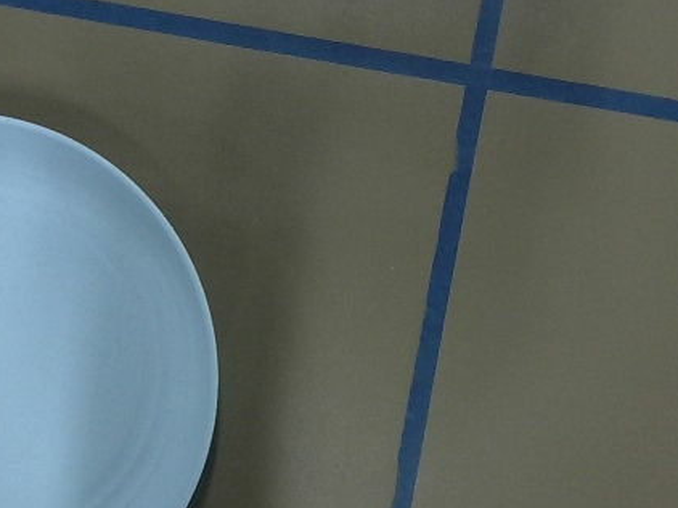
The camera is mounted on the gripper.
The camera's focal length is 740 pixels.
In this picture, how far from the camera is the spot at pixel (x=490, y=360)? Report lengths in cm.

34.5 cm.

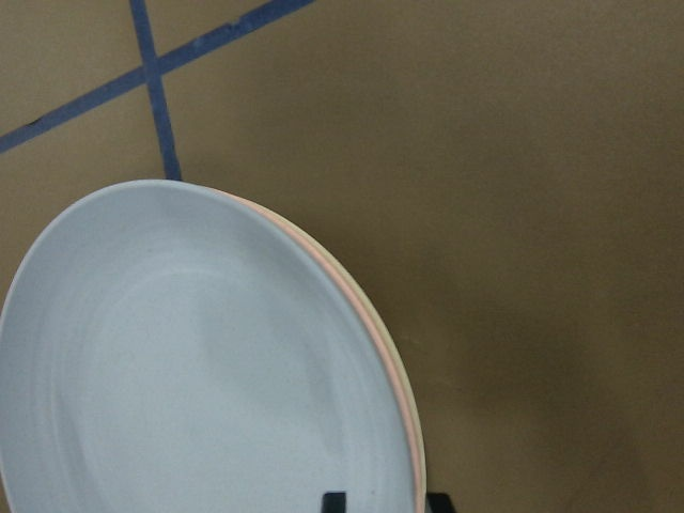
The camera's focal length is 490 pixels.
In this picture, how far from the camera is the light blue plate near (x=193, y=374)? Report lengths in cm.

23.3 cm.

